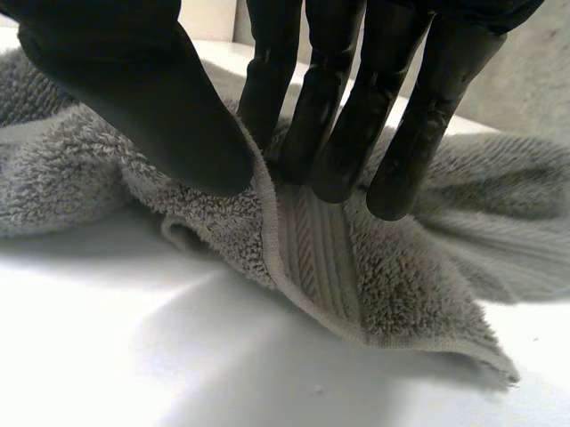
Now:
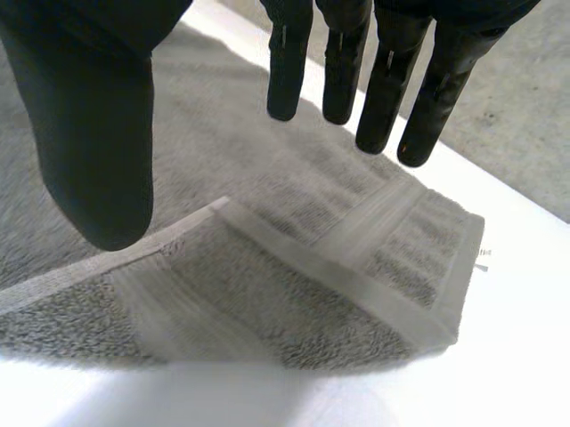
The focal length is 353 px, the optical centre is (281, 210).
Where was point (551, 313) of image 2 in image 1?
out of view
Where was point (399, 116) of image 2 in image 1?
[491, 128]
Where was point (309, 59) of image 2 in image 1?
hidden
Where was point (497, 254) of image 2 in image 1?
out of view
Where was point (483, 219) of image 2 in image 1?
out of view
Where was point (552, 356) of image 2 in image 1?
out of view
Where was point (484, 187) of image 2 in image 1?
out of view
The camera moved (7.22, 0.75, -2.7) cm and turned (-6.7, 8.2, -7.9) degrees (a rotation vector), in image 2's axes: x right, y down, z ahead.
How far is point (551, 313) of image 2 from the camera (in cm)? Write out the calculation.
In image 1: out of view, so can't triangulate
Estimated depth ≈ 30.9 cm
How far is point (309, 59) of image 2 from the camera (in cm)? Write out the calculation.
In image 1: hidden, so can't triangulate
Estimated depth ≈ 71.9 cm
